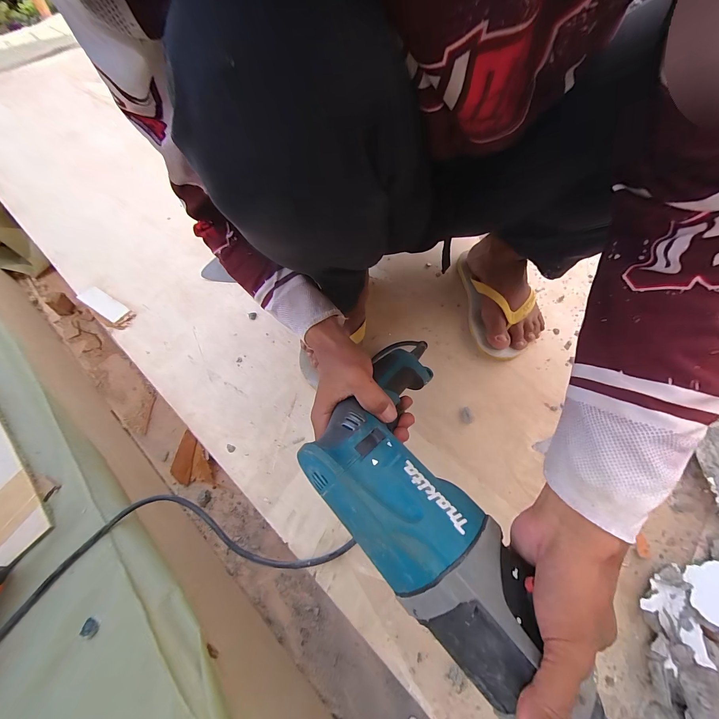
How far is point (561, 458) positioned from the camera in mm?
233

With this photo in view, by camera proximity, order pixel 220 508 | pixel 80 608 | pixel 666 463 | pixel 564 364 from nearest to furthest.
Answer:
pixel 666 463 < pixel 80 608 < pixel 564 364 < pixel 220 508

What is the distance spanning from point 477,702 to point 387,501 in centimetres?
26.5

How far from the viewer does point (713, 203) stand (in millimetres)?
178

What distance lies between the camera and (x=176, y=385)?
0.503 m

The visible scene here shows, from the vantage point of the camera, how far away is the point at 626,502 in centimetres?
19.5

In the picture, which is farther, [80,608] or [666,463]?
[80,608]

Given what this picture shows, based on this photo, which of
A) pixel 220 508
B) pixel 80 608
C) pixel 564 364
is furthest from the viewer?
pixel 220 508

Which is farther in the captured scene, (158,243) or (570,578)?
(158,243)

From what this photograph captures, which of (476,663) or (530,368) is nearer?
(476,663)

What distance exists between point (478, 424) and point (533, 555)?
22.6cm

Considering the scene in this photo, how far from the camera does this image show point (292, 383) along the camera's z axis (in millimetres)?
491

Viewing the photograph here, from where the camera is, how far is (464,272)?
576 mm

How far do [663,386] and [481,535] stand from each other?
0.524 feet

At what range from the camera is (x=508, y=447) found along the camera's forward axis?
16.64 inches

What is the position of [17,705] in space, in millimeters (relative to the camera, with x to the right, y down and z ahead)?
(-348, 352, 313)

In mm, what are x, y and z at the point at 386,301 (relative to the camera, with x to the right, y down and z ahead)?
(51, -110, 584)

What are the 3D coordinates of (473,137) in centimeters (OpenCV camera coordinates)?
(9.0, -17.6, 24.5)

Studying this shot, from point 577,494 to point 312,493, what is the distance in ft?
0.990

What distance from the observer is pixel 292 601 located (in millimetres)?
546

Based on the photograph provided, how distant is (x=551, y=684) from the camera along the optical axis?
185mm

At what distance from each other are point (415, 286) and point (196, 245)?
0.474 m

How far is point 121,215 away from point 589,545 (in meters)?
1.016
